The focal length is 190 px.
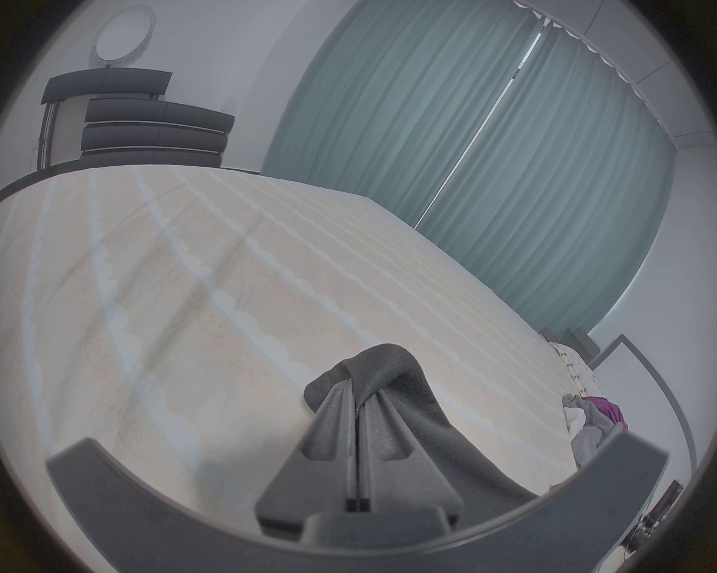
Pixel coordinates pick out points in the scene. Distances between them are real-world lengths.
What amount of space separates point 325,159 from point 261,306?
1.730 m

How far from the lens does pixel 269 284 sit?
0.570 feet

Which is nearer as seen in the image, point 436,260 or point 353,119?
point 436,260

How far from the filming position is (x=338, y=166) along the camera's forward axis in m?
1.439

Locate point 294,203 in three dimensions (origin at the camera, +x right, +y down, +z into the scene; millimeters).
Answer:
(-137, -182, 390)

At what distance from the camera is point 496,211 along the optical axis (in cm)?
107.5

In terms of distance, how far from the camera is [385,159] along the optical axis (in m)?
1.276

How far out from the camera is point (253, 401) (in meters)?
0.094

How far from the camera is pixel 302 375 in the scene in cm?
12.4

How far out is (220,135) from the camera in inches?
43.09

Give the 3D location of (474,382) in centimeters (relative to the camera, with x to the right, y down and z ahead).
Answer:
(15.3, 12.6, 21.6)

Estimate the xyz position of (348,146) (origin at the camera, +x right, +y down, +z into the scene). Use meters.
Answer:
(-0.072, -1.130, 1.346)

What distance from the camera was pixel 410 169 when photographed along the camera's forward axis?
1.229 meters

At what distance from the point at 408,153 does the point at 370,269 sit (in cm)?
132.3

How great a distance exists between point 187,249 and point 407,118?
5.292ft

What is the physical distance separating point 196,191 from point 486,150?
5.016 ft

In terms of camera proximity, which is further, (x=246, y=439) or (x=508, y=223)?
(x=508, y=223)

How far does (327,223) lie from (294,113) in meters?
1.886

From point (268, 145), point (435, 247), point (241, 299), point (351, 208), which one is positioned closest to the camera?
point (241, 299)

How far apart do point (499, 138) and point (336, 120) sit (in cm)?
125.6

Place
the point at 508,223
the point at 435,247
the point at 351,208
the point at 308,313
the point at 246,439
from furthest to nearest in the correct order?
the point at 508,223
the point at 435,247
the point at 351,208
the point at 308,313
the point at 246,439

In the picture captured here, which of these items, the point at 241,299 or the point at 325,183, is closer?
the point at 241,299

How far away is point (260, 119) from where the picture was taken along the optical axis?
1259 mm
